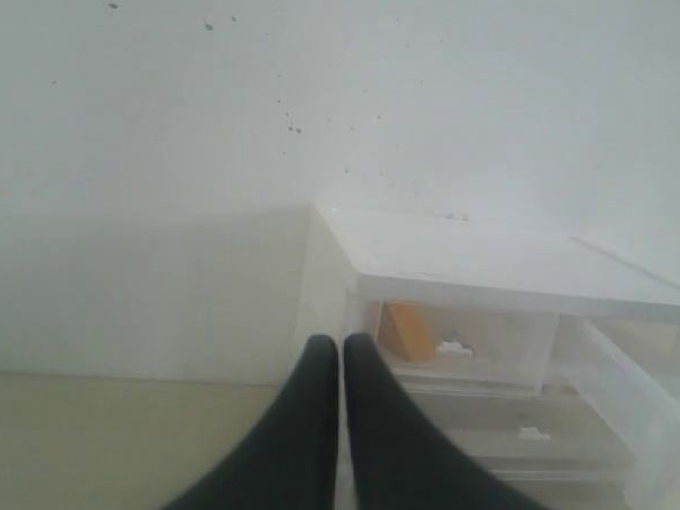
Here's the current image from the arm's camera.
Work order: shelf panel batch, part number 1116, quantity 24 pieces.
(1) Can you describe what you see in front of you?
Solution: A white shelf-like unit with open compartments stands against a pale wall marked with dark specks. An orange-brown item and a small white item sit in the upper compartment, and another small white item is lower down. Two dark gripper fingers reach in from the bottom of the view.
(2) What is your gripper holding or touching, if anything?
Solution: Nothing that can be seen.
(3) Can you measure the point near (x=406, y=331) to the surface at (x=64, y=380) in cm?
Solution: 42.8 cm
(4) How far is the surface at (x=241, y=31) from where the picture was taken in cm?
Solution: 59.1 cm
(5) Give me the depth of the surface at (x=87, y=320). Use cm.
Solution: 66.1 cm
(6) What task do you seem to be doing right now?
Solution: No clear task is visible, though your gripper is pointed toward a white shelf unit.
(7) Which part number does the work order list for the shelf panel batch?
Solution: The work order lists part number 1116.
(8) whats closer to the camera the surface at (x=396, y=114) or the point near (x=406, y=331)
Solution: the point near (x=406, y=331)
